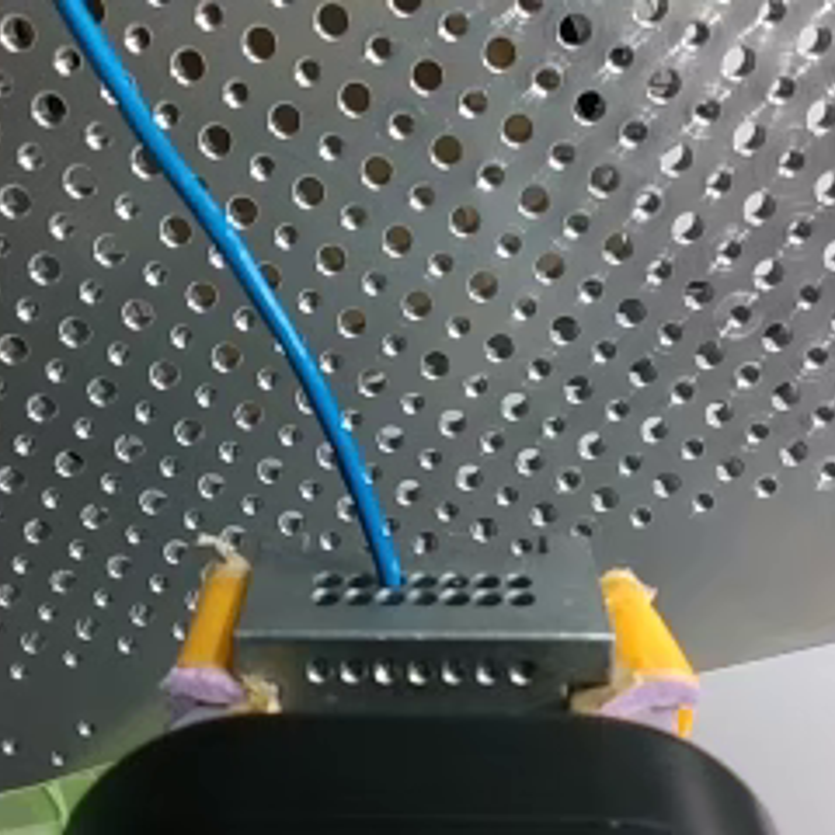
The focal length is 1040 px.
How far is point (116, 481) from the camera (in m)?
0.338
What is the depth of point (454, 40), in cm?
27.7
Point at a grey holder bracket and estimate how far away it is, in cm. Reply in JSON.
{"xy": [481, 641], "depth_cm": 11.1}
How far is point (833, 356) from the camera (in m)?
0.316
